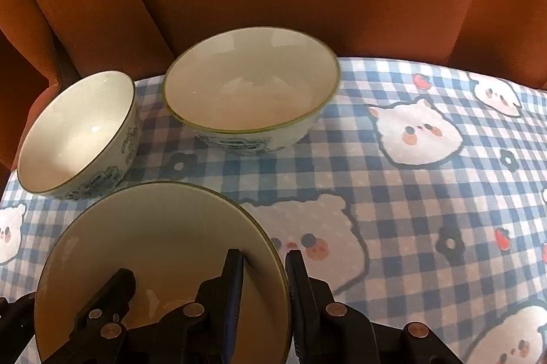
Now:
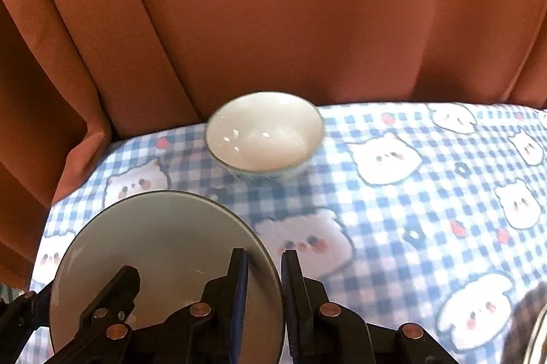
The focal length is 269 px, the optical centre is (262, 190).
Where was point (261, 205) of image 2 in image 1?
[241, 181]
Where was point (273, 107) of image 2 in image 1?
[268, 46]
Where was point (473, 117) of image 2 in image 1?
[517, 98]
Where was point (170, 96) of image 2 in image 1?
[139, 37]
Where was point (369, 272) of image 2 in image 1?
[386, 295]
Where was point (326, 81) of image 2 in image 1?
[344, 24]
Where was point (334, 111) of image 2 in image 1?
[353, 63]
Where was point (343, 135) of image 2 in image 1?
[363, 94]
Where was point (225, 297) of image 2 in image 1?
on the gripper
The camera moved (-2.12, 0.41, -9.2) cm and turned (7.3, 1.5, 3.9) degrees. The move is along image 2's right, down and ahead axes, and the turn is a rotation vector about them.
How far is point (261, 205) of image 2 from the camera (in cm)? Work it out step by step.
In image 1: (241, 181)
Lens distortion: small
Corrected for the turn = (241, 181) rotated by (-7.3, -1.5, -3.9) degrees = (234, 217)
Disparity in x = 234 - 261 = -27 px
Pixels from centre = 234 - 262 = -28 px
Depth = (focal length · move right - pixels from centre · move ahead) / disparity = (269 · (-2.12) - (-28) · (-9.2)) / (-27) = (-570.28 - 257.6) / (-27) = -827.88 / (-27) = 30.7 cm
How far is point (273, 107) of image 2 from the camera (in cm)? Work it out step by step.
In image 1: (268, 46)
Lens distortion: too large to triangulate
Depth by eye ≈ 30.9 cm
